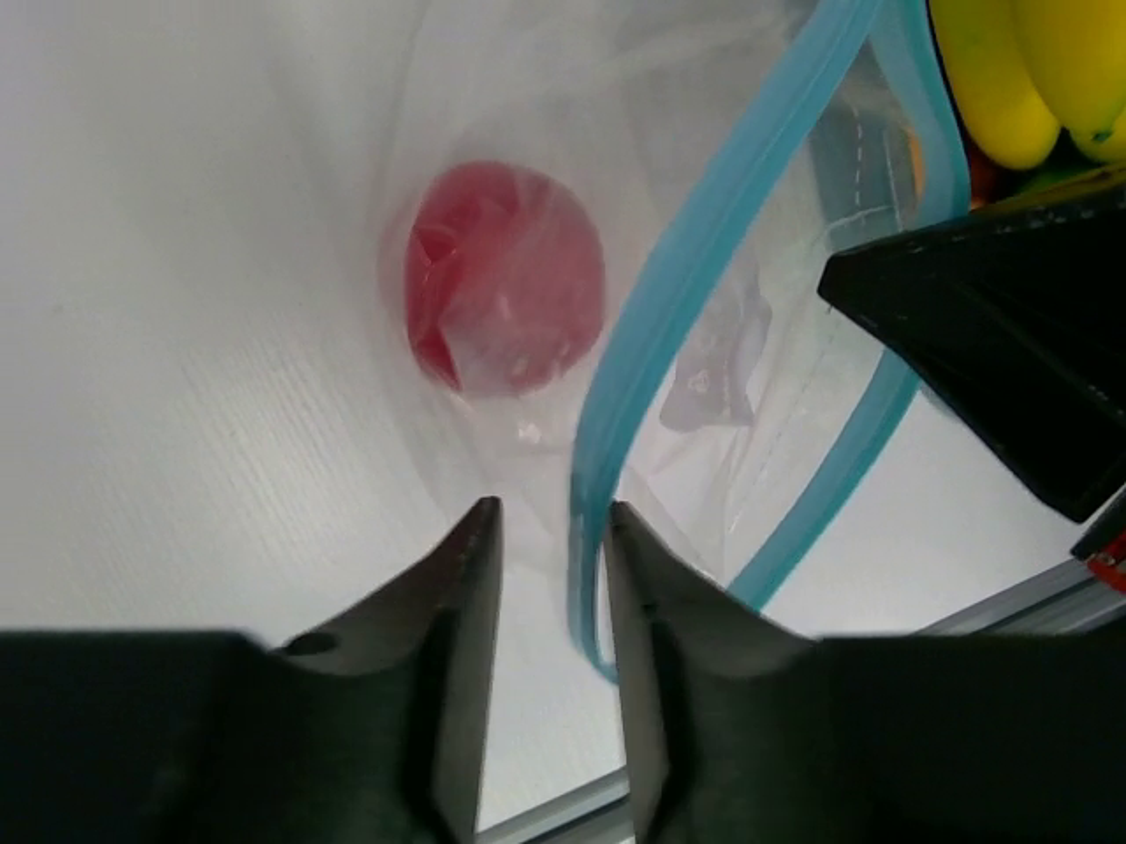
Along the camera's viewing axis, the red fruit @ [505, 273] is 0.279 m out.
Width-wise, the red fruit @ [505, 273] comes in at 0.082 m.
